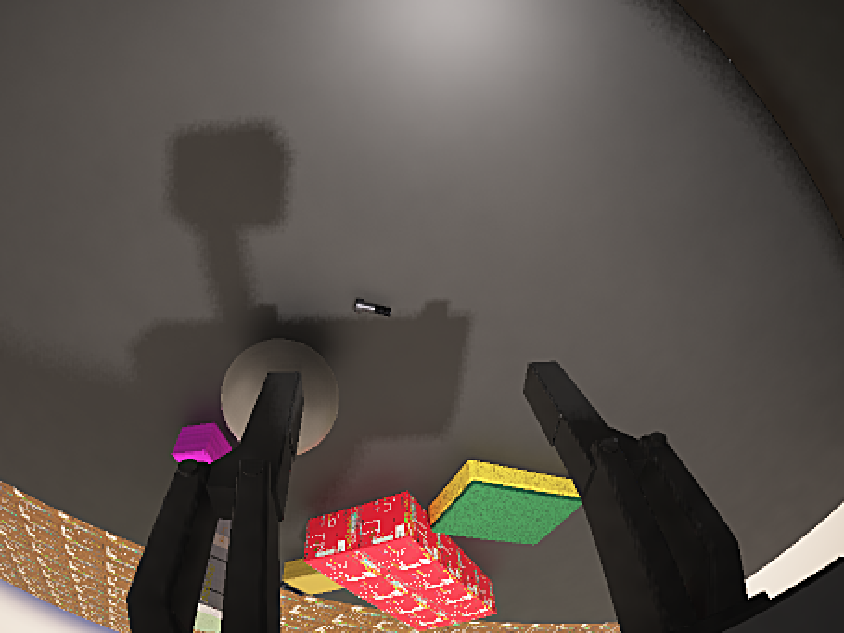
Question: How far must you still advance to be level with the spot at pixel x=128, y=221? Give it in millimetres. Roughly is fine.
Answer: 116mm or so.

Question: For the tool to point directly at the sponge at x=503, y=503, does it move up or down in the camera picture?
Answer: Down in the wrist-cam view.

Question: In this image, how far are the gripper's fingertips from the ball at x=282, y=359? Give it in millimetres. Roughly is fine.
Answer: That's about 108mm.

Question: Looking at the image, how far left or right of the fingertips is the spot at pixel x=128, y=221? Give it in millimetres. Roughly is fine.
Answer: Best guess: 145mm left.

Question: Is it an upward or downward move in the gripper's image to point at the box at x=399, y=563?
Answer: Shift down.

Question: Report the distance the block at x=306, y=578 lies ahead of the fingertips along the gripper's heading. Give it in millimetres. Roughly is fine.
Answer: That'd be 140mm.

